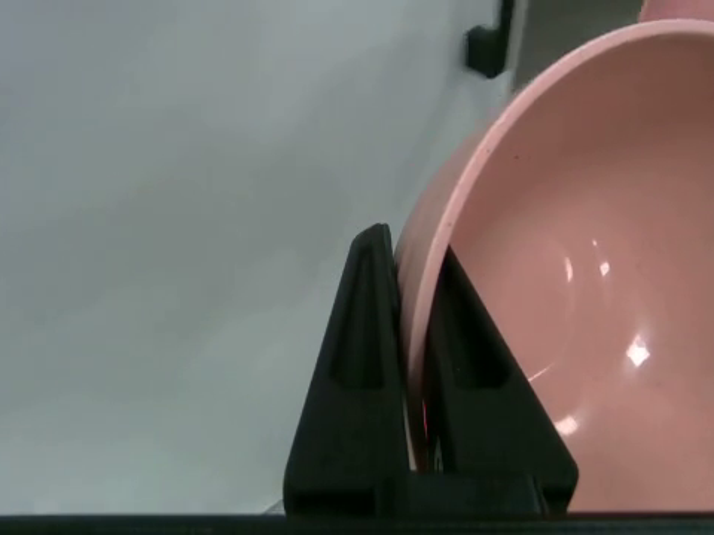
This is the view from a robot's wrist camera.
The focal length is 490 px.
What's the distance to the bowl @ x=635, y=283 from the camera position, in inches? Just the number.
6.2

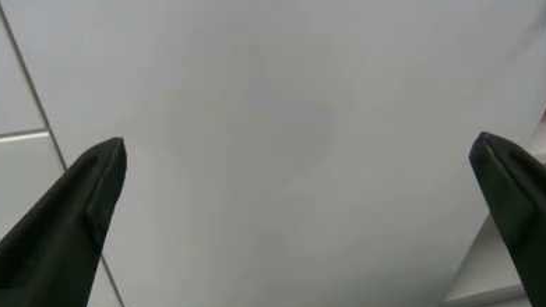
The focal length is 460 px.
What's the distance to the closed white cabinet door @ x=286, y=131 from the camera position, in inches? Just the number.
11.5

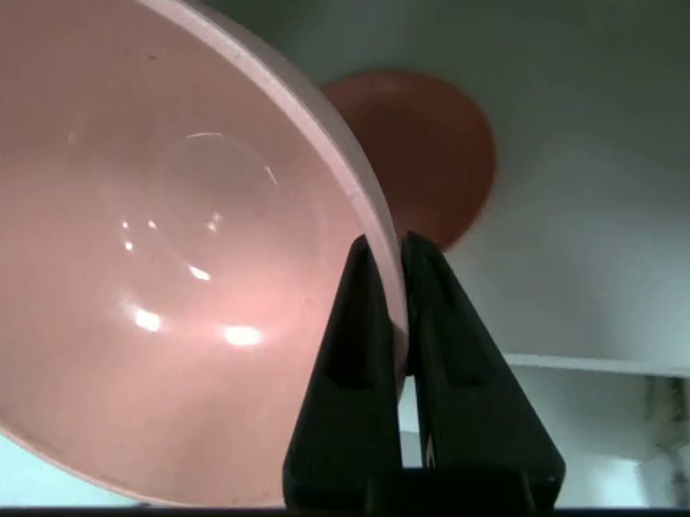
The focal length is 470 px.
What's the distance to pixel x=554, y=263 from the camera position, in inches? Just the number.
9.9

